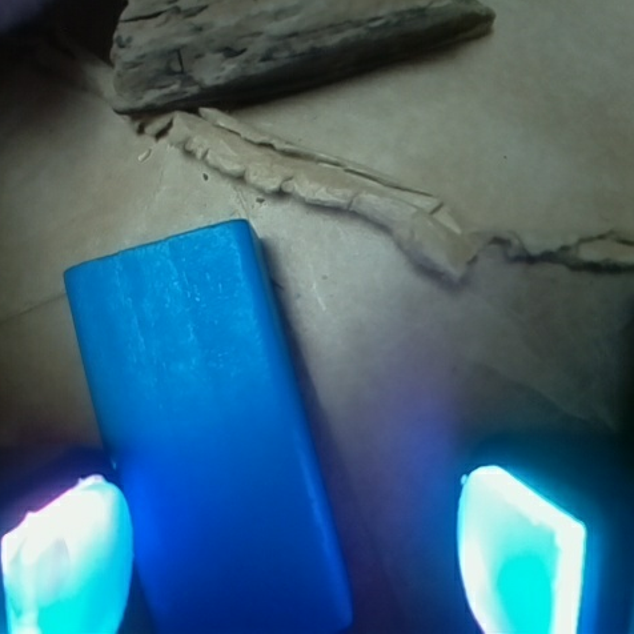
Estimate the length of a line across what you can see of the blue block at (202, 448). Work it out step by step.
True span ≈ 3.3 cm
Opposite edges: (118, 471), (307, 420)
Span in pixels = √((307 - 118)² + (471 - 420)²) = 196 px
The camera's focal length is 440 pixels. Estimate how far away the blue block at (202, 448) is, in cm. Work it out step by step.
Depth = focal length × true span / span in pixels = 440 × 3.3 / 196 = 7.4 cm
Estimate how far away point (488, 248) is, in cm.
8.1
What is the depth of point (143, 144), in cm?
8.5
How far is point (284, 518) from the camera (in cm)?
6.9
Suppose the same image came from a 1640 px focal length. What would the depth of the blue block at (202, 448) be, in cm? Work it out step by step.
Depth = focal length × true span / span in pixels = 1640 × 3.3 / 196 = 27.6 cm
